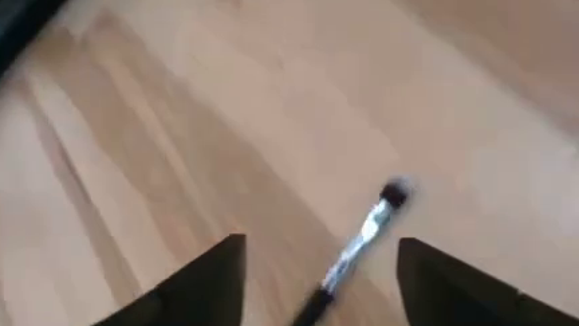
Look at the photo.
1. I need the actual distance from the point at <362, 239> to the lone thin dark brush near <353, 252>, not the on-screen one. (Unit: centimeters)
0.7cm
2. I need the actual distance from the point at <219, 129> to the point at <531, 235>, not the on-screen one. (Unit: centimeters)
14.0cm
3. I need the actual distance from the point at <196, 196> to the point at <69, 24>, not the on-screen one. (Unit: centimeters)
15.3cm
